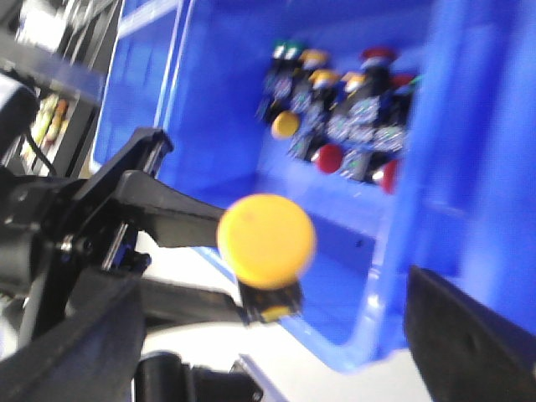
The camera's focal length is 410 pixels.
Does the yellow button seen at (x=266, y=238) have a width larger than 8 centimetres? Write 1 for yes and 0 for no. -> 0
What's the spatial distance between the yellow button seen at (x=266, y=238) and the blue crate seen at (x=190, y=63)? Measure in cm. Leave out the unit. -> 45
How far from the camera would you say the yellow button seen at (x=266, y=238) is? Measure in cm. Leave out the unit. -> 15
